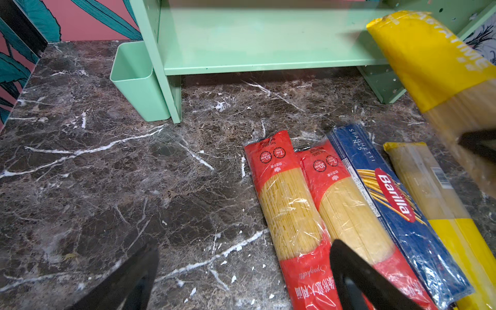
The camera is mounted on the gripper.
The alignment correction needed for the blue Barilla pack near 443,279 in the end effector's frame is 0.264 m right and 0.157 m down.
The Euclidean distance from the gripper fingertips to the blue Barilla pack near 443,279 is 0.315 m.
